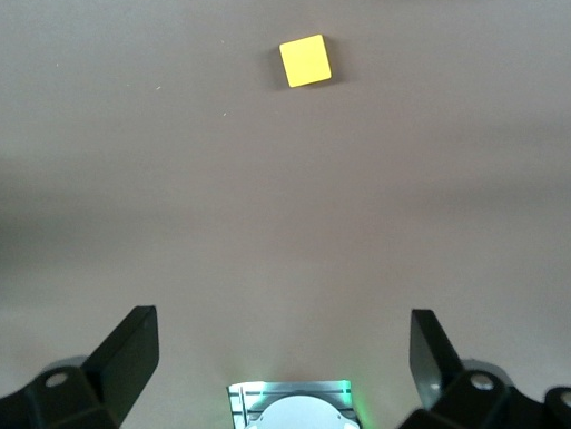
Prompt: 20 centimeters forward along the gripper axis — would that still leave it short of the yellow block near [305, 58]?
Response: Yes

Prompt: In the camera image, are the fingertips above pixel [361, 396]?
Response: Yes

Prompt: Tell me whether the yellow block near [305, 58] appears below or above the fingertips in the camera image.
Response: Above

